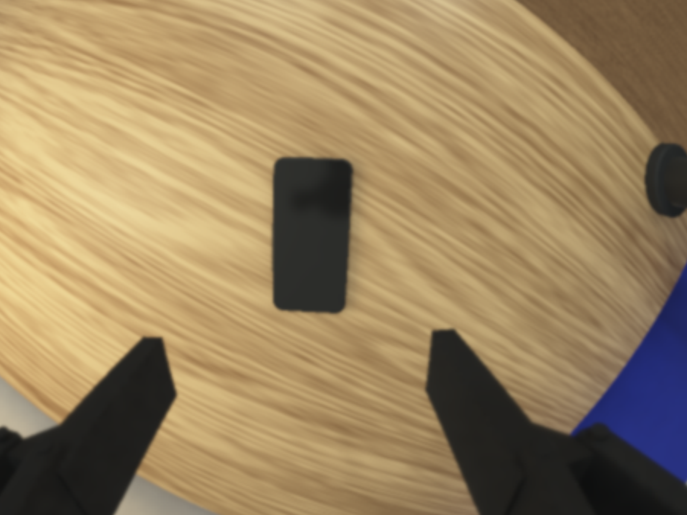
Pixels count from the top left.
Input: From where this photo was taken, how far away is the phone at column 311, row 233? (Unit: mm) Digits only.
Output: 313
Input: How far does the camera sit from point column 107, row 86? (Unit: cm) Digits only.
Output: 27.8
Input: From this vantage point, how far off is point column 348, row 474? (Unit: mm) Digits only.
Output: 406
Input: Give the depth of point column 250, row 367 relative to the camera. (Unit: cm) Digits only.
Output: 36.0
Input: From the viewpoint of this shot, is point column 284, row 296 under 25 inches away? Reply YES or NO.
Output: YES.
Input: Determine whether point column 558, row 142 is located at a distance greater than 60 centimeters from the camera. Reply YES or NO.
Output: NO.
